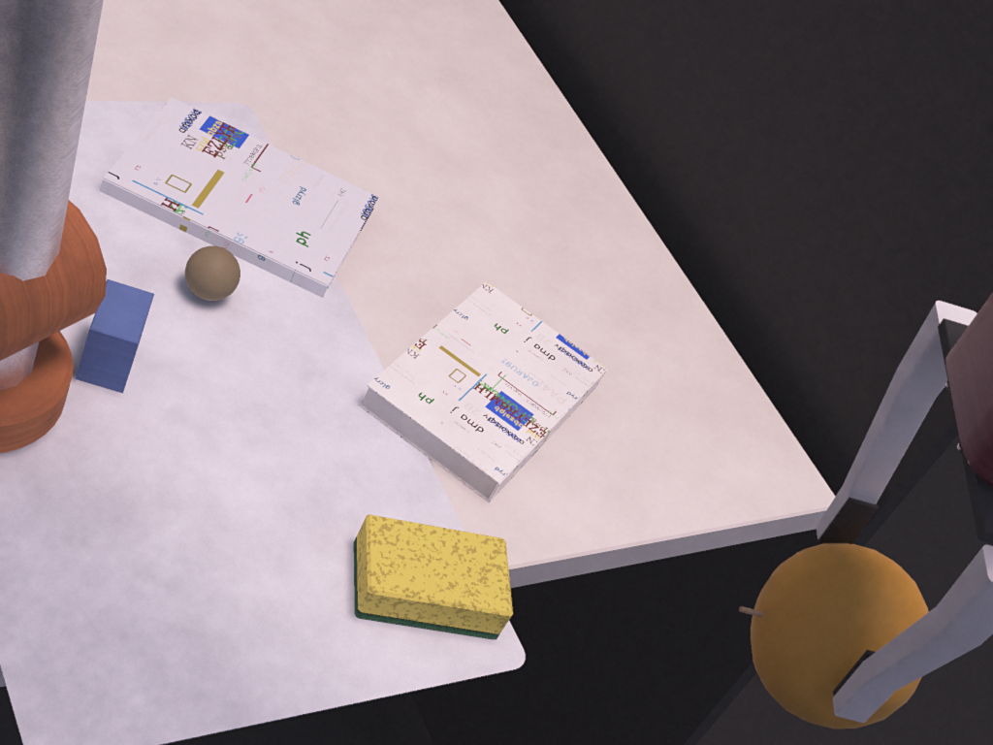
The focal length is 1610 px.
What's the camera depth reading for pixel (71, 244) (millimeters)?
968 mm
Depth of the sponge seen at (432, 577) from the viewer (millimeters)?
1034 mm
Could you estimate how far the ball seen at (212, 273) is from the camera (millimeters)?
1148 mm
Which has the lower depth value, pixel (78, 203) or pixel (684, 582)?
Pixel (78, 203)
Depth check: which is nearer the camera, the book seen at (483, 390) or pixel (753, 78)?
The book seen at (483, 390)
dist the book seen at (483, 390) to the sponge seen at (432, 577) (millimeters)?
194 mm
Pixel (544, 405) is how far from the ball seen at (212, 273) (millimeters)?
261 mm
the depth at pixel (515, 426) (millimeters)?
1170 mm
